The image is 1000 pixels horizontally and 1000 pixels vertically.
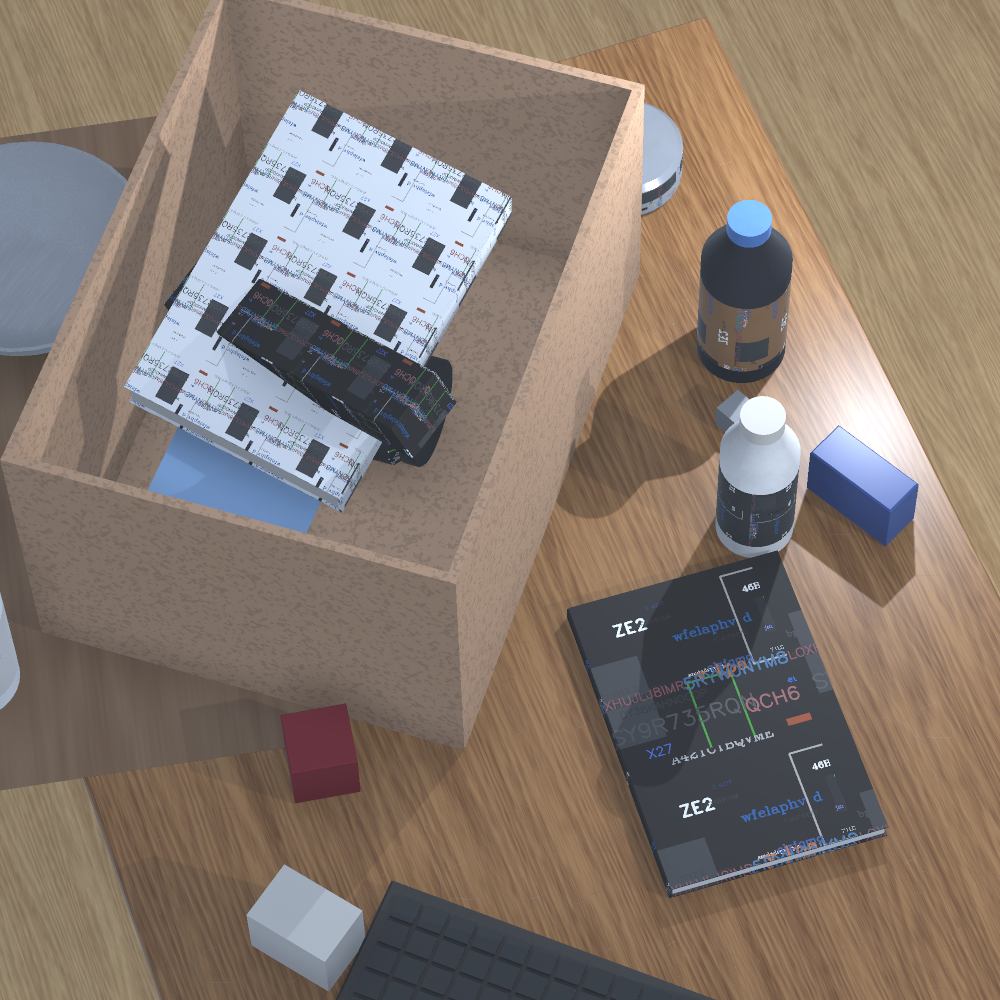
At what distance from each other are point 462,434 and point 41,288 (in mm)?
325

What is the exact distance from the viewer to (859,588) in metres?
2.601

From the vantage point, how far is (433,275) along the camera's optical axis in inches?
98.07

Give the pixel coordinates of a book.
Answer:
(339, 257)

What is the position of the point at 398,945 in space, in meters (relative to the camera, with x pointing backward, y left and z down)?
(-2.452, 0.065, 0.284)

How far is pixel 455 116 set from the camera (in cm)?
263.6

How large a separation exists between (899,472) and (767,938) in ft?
1.112

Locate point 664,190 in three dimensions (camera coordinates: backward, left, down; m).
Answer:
(-2.750, -0.118, -0.221)

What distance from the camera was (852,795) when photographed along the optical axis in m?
2.507

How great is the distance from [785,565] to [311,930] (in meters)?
0.428

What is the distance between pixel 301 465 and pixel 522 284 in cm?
33.5

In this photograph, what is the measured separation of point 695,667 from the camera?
2.558 meters

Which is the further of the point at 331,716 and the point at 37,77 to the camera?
the point at 37,77

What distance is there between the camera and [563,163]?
2.642 m

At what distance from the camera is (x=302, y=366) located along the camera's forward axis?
2.444 metres

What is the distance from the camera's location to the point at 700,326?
2.667 meters

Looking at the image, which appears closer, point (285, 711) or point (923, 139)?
point (285, 711)

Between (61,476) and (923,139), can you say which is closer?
(61,476)
